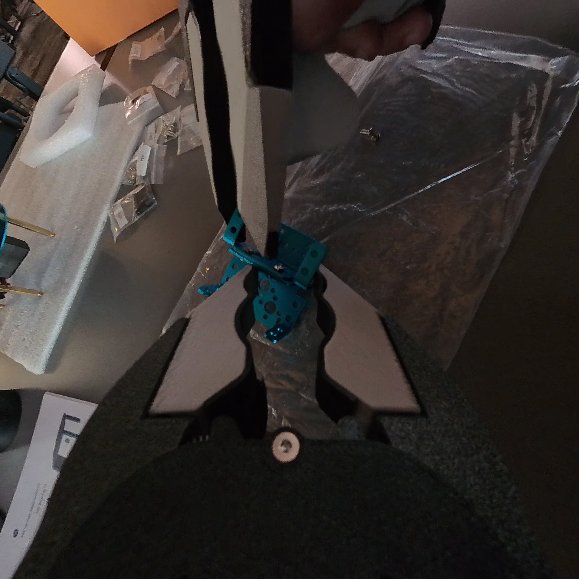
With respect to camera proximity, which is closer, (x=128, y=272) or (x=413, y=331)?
(x=413, y=331)

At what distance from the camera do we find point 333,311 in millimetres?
97

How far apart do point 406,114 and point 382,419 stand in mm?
187

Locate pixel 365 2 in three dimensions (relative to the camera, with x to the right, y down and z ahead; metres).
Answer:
(0.032, -0.122, 0.104)

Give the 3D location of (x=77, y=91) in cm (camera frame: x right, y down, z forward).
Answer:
(-28.7, -26.9, 33.0)

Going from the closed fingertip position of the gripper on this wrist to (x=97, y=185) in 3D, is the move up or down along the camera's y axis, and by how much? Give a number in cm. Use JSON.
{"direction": "up", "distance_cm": 10.1}

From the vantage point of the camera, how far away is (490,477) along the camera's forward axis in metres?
0.050

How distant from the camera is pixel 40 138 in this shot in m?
0.325

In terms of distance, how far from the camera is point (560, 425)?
0.332 feet

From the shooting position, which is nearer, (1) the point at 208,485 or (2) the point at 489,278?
(1) the point at 208,485

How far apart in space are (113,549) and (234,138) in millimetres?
114

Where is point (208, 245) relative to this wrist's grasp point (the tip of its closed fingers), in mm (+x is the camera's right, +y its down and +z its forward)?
(-65, -21, 43)

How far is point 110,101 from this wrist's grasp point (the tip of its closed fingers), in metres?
0.365

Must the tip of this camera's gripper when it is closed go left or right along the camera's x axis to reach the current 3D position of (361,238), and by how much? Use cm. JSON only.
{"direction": "right", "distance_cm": 4.5}

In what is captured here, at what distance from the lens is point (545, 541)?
0.095 meters

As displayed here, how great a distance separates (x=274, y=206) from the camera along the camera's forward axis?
10.3 cm

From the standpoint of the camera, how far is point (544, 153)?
0.417ft

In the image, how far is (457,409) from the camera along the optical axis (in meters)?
0.063

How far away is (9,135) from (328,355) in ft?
7.258

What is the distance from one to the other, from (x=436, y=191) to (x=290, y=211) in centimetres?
9.2

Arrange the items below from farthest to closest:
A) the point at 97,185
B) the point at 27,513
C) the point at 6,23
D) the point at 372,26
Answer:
the point at 6,23
the point at 97,185
the point at 27,513
the point at 372,26

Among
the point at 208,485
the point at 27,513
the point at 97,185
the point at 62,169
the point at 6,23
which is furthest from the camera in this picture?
the point at 6,23

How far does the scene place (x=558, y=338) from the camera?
108 millimetres

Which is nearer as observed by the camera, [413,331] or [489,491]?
[489,491]

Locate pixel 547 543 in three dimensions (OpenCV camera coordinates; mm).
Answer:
(100, 99, 95)

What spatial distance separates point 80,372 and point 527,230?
1.090 ft

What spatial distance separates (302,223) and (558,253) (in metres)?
0.133
